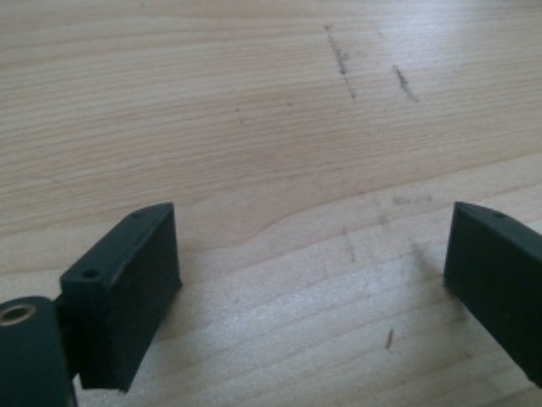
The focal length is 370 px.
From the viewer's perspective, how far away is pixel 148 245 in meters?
0.07

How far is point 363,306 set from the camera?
0.10m

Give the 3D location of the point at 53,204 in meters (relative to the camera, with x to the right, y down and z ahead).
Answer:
(-0.070, 0.000, 0.118)

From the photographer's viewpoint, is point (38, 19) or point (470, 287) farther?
point (38, 19)

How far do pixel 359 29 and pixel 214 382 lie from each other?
0.14 metres

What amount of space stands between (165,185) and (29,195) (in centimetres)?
4.4

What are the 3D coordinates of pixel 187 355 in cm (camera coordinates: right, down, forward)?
(-2.2, 4.0, 9.6)

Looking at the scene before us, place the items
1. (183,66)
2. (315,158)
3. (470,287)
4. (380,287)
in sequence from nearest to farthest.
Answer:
1. (470,287)
2. (380,287)
3. (315,158)
4. (183,66)

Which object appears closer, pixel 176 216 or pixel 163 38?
pixel 176 216

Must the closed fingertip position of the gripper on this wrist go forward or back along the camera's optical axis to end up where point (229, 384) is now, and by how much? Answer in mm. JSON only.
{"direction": "back", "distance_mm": 20}

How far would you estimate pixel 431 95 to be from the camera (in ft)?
0.45

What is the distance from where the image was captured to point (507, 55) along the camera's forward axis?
147mm

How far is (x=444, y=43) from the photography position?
5.94 inches

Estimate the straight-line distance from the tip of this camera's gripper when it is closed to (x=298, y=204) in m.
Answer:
0.008

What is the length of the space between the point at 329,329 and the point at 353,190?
0.04 metres

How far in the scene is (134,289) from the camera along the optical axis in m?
0.07

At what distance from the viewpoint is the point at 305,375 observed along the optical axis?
0.09m

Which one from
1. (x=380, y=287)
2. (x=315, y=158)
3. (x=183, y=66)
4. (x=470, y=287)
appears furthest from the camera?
(x=183, y=66)

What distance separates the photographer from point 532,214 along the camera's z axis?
11.4cm

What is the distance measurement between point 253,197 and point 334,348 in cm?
5.1

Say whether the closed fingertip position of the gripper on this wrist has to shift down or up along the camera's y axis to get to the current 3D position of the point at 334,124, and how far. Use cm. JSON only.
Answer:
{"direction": "up", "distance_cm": 3.6}

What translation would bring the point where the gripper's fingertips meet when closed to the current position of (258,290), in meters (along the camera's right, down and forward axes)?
(-0.015, 0.017, -0.009)

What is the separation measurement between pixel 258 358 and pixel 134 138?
0.278 ft

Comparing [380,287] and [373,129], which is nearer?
[380,287]

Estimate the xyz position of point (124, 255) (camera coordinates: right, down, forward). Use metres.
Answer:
(-0.027, 0.010, 0.069)

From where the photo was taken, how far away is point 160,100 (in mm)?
138
